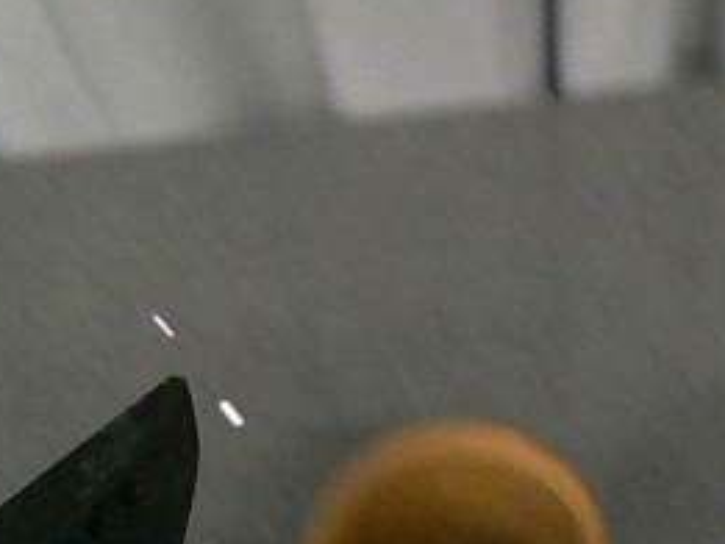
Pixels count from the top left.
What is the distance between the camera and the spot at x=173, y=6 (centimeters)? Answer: 58.1
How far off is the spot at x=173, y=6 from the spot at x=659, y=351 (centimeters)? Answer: 30.2
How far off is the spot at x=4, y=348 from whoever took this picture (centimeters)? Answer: 54.0
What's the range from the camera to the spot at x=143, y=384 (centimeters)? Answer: 51.4
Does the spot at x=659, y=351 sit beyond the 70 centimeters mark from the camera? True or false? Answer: false
